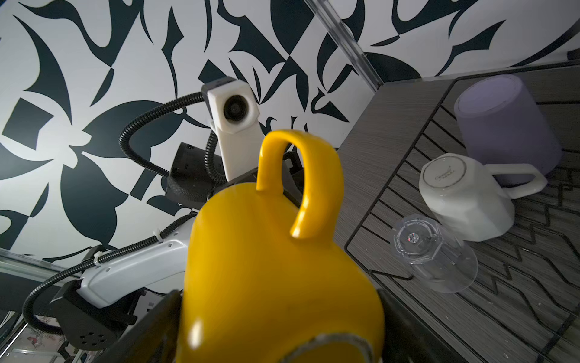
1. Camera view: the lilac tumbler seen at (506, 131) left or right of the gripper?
right
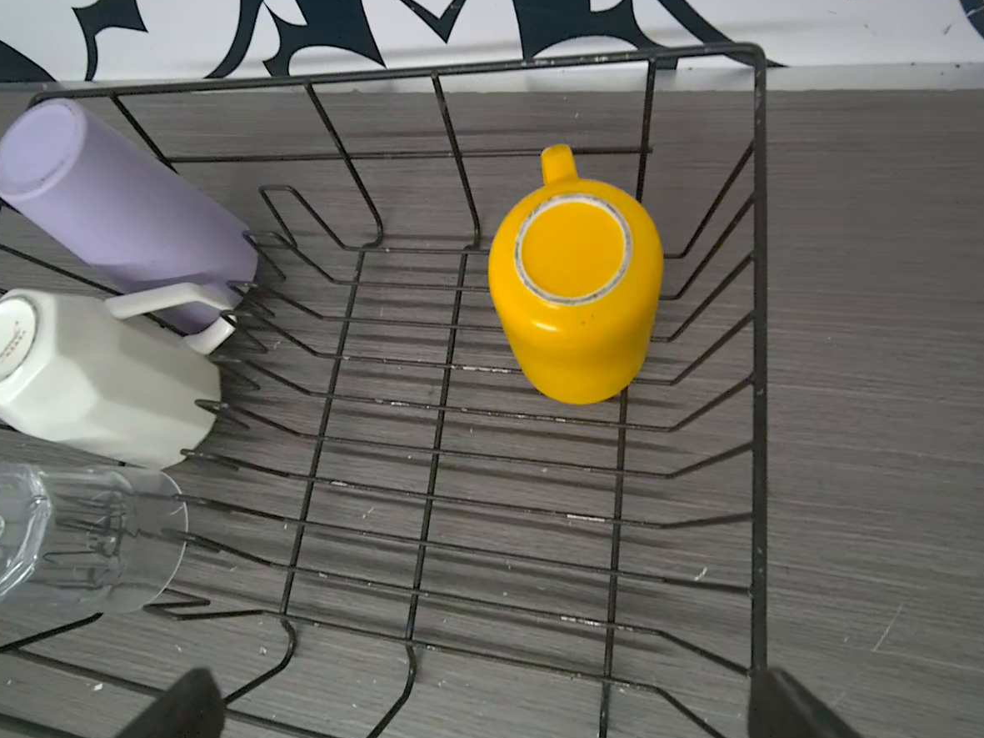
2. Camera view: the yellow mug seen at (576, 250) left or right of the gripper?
right
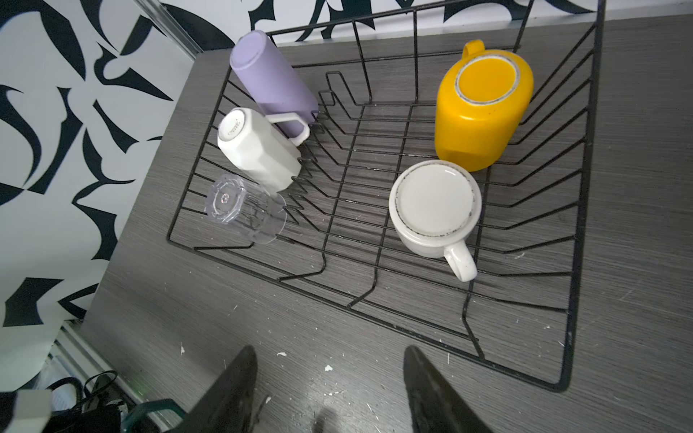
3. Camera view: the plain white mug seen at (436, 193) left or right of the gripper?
right
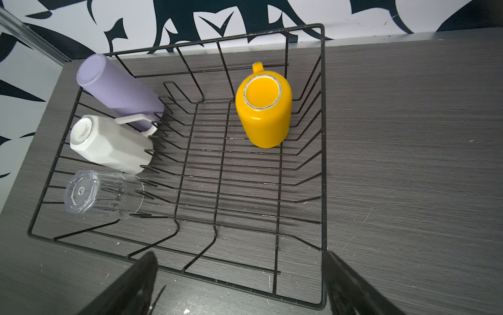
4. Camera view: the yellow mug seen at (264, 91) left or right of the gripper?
right
